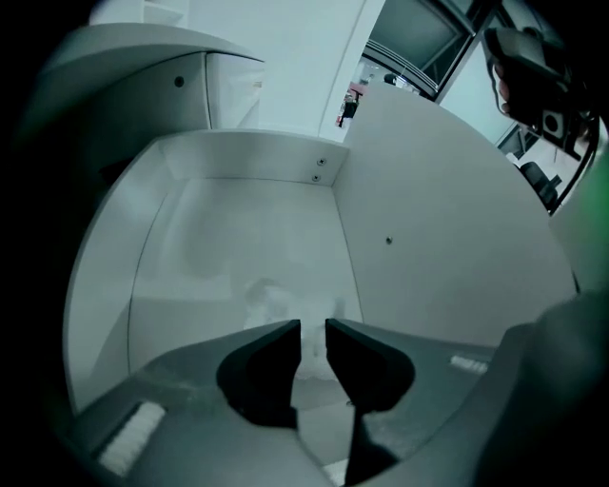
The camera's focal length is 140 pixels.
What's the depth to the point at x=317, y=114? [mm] 688 millimeters
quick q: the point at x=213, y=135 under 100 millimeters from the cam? No
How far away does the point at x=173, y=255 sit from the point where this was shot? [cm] 15.9 centimeters
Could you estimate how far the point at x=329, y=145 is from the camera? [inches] 7.7 inches
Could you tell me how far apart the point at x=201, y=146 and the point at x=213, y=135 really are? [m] 0.029 meters
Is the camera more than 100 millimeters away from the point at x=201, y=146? Yes
